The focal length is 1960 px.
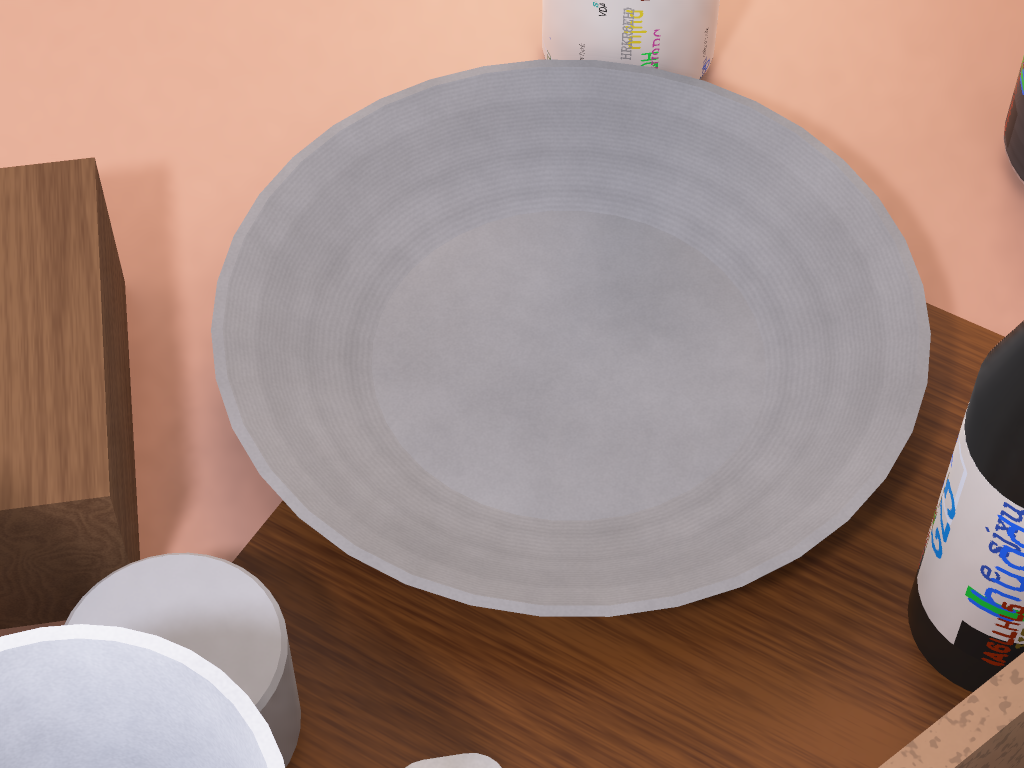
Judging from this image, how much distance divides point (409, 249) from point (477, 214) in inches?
0.92

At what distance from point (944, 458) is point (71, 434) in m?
0.223

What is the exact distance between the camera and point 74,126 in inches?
23.19

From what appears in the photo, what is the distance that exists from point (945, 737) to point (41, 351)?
23.1 cm

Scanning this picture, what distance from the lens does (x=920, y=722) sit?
18.39 inches

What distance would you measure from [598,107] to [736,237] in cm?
5.7

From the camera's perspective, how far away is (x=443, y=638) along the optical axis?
0.481 meters

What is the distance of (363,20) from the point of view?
617mm

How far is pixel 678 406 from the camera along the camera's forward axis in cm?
51.9

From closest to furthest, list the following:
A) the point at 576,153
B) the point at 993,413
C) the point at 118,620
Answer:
the point at 993,413 < the point at 118,620 < the point at 576,153

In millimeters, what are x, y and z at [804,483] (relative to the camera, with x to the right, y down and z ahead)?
(73, 25, 490)

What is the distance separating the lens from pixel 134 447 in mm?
517

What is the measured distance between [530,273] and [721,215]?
57 mm

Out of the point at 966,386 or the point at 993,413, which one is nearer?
the point at 993,413

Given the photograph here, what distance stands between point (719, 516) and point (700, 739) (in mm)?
58

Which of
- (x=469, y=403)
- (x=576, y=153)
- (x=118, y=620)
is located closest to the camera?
(x=118, y=620)

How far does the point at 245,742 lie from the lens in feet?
1.168

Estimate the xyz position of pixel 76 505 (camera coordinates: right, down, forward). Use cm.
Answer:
(-9.9, 2.8, 44.8)

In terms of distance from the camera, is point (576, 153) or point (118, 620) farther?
point (576, 153)

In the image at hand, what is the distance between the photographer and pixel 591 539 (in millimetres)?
490

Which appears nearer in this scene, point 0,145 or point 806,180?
point 806,180

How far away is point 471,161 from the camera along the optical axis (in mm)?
562

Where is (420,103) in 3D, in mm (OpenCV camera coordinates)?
(-26, -80, 561)
